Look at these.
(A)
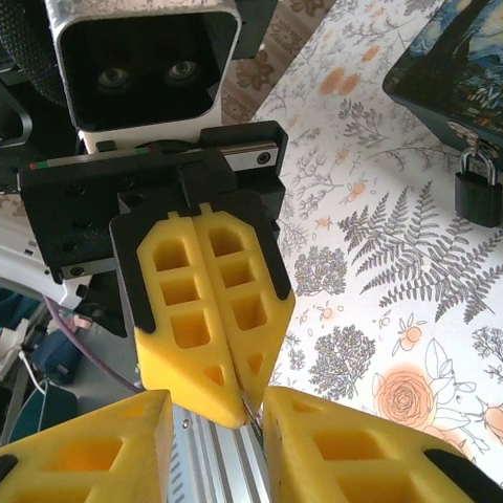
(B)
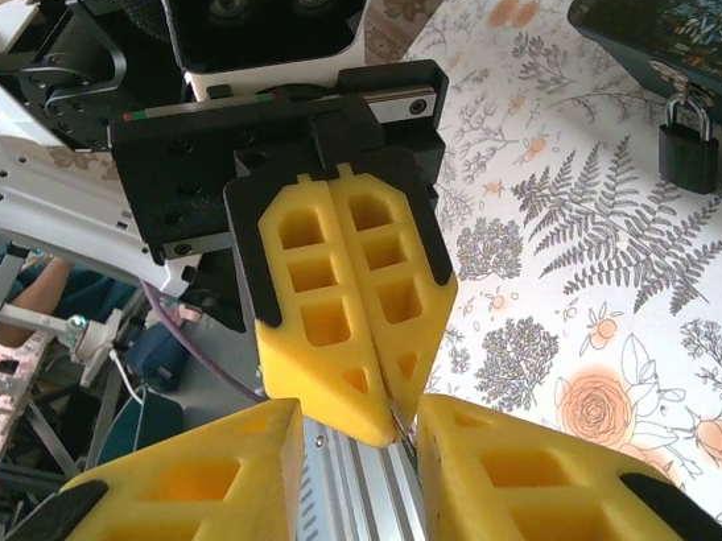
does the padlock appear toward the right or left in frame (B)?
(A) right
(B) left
A
